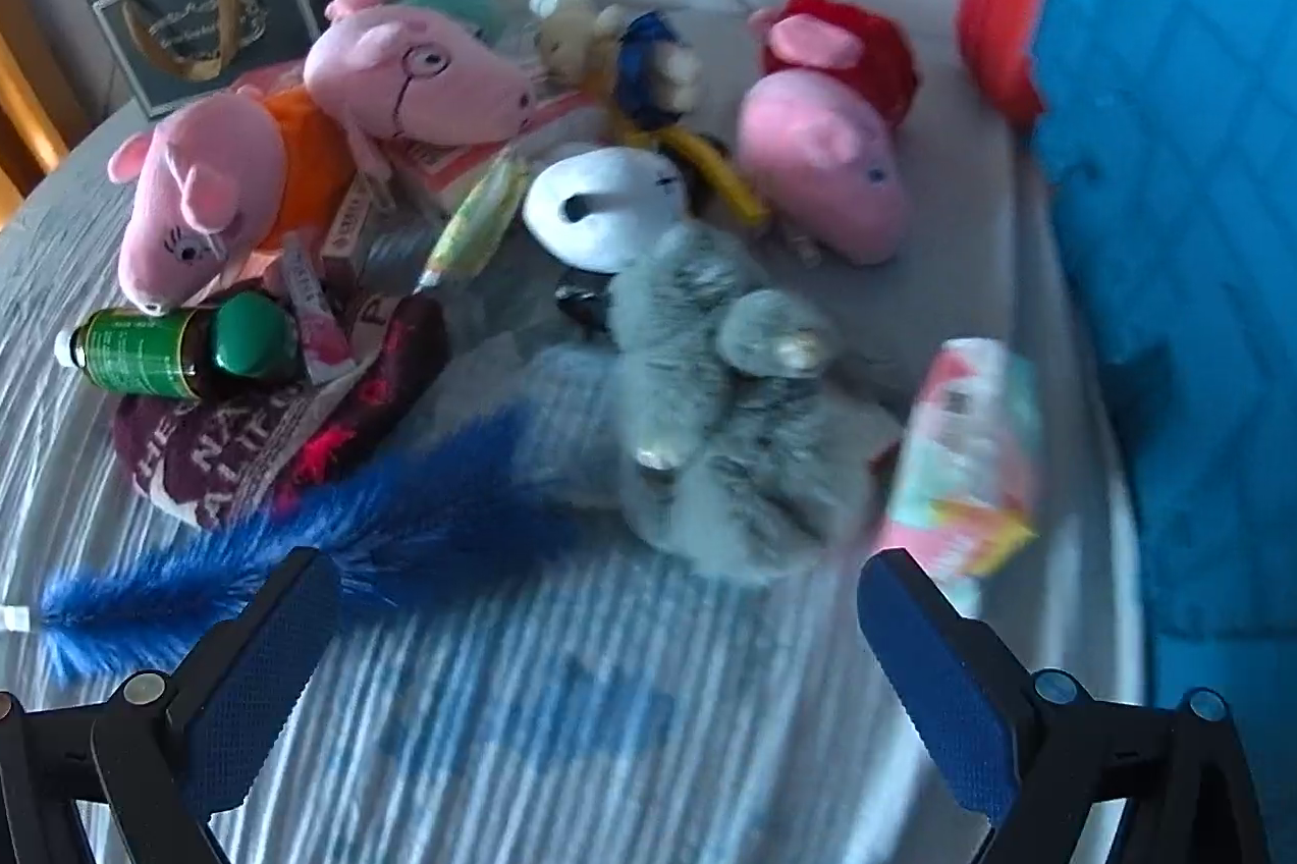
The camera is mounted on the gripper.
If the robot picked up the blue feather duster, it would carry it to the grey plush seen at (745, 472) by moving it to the right in the frame.
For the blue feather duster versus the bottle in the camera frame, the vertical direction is down.
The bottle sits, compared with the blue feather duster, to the left in the photo.
